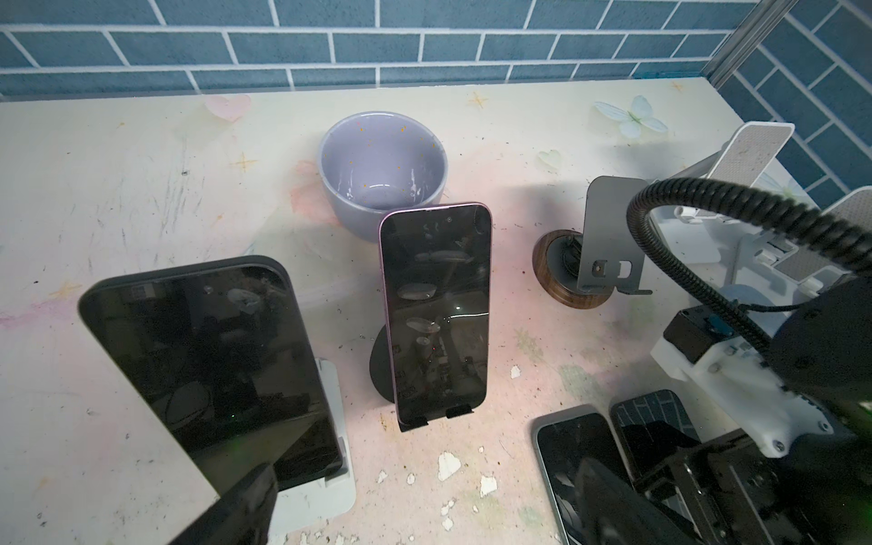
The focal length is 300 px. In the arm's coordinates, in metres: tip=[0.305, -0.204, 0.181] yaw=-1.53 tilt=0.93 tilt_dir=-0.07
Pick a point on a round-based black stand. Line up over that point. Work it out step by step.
Round-based black stand: at (379, 364)
Going straight down, the gripper lands at: (390, 467)
Gap right in the picture ≈ -0.013 m
Gap up in the picture ≈ 0.078 m
Picture right, in the arm's axes = (cos(yaw), sin(yaw)) = (cos(-1.53), sin(-1.53)) = (0.041, -0.999)
Picture up, in the arm's axes = (-sin(yaw), cos(yaw)) = (0.999, 0.041)
Move = gap right * picture right + gap up * picture up = -0.013 * (0.041, -0.999) + 0.078 * (0.999, 0.041) = (0.077, 0.016) m
New position = tip + move = (0.305, -0.204) + (0.077, 0.016) = (0.382, -0.188) m
Length of the move = sqrt(0.077^2 + 0.016^2) = 0.079 m
Lined up to begin with (within 0.02 m)? 0.079 >= 0.02, so no
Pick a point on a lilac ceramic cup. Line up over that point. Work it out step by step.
Lilac ceramic cup: at (349, 208)
Going straight down, the gripper lands at: (390, 467)
Gap right in the picture ≈ -0.047 m
Gap up in the picture ≈ 0.181 m
Picture right, in the arm's axes = (cos(yaw), sin(yaw)) = (cos(-1.53), sin(-1.53)) = (0.041, -0.999)
Picture up, in the arm's axes = (-sin(yaw), cos(yaw)) = (0.999, 0.041)
Move = gap right * picture right + gap up * picture up = -0.047 * (0.041, -0.999) + 0.181 * (0.999, 0.041) = (0.179, 0.054) m
New position = tip + move = (0.305, -0.204) + (0.179, 0.054) = (0.484, -0.150) m
Length of the move = sqrt(0.179^2 + 0.054^2) = 0.187 m
Lined up to begin with (within 0.02 m)? 0.187 >= 0.02, so no
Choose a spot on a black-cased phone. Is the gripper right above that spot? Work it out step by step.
Black-cased phone: at (208, 364)
Going straight down, the gripper lands at: (390, 467)
Gap right in the picture ≈ -0.087 m
Gap up in the picture ≈ 0.040 m
Picture right, in the arm's axes = (cos(yaw), sin(yaw)) = (cos(-1.53), sin(-1.53)) = (0.041, -0.999)
Picture up, in the arm's axes = (-sin(yaw), cos(yaw)) = (0.999, 0.041)
Move = gap right * picture right + gap up * picture up = -0.087 * (0.041, -0.999) + 0.040 * (0.999, 0.041) = (0.036, 0.089) m
New position = tip + move = (0.305, -0.204) + (0.036, 0.089) = (0.341, -0.115) m
Length of the move = sqrt(0.036^2 + 0.089^2) = 0.096 m
Lined up (within 0.02 m)? 0.096 >= 0.02, so no
